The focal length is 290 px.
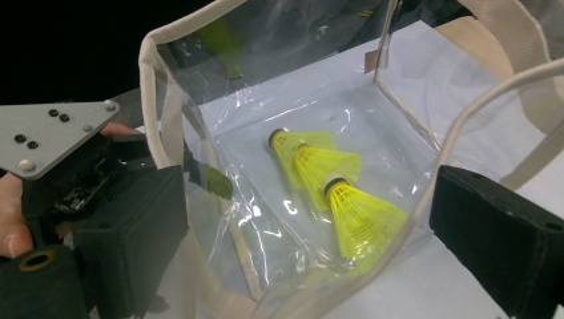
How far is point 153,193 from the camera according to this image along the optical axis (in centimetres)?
7.6

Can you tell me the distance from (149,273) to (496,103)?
0.41 meters

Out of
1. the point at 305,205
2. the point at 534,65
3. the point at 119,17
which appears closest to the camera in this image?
the point at 534,65

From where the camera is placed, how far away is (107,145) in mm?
192

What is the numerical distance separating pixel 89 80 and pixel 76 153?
42.91 inches

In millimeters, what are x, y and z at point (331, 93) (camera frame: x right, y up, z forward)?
(67, 88, 381)

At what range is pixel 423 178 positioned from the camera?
0.30m

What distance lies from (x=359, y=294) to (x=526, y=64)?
0.21 meters

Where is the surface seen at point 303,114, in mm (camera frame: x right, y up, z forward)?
(29, 57, 367)

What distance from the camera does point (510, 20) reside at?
0.19 metres

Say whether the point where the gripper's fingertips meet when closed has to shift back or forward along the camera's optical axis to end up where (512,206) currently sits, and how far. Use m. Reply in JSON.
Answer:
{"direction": "back", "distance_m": 0.042}

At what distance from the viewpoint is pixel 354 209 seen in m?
0.27

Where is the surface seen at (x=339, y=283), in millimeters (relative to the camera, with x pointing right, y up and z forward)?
(53, -111, 258)

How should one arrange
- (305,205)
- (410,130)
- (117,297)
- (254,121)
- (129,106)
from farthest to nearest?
(129,106), (254,121), (410,130), (305,205), (117,297)

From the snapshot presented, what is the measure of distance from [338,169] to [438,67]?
0.23 m

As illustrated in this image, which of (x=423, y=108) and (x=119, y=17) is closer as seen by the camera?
(x=423, y=108)

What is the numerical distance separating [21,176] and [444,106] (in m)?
0.39

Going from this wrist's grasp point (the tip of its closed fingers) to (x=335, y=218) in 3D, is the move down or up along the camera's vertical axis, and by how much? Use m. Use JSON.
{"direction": "down", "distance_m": 0.047}

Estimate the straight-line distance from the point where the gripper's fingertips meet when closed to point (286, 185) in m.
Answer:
0.21

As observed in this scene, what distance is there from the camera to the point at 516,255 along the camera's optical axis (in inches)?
2.62

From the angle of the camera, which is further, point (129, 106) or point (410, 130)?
point (129, 106)

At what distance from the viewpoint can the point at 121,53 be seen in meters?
1.00

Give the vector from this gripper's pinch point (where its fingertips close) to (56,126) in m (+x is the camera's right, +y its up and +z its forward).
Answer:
(-0.135, 0.027, 0.049)

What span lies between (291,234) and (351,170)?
0.09 meters

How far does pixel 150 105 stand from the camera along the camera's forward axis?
161 millimetres

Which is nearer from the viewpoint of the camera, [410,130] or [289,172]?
[289,172]

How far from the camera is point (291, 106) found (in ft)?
1.24
